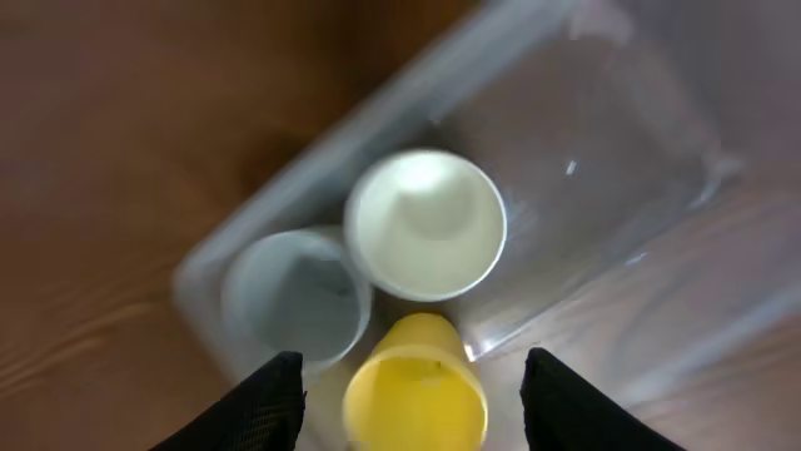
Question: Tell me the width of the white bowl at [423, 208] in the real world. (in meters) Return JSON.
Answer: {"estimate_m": 0.077}

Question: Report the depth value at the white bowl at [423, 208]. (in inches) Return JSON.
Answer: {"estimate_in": 7.9}

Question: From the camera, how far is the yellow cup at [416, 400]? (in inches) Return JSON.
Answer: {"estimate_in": 9.6}

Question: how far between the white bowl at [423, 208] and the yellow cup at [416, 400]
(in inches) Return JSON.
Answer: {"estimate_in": 4.8}

